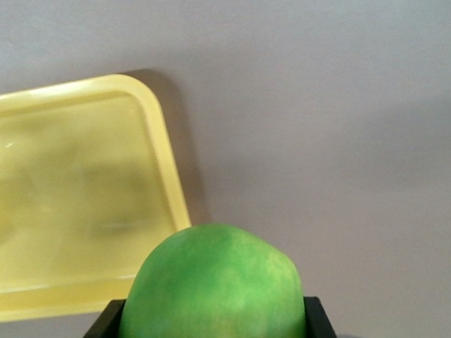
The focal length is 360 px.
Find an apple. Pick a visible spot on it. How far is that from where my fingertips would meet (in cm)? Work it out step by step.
Where the fingertips would meet: at (214, 309), depth: about 16.4 cm
Apple: at (212, 325), depth: about 11.5 cm
Ahead = object depth - fingertip depth = 11.5 - 16.4 = -4.9 cm
Right of the fingertips: about 0.3 cm
Down from the fingertips: about -1.3 cm
Straight-line distance = sqrt(ahead^2 + right^2 + down^2) = sqrt((-4.9)^2 + 0.3^2 + (-1.3)^2) = 5.1 cm
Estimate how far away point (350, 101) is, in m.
0.342
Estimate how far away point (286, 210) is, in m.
0.395
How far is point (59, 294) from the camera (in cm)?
43.9
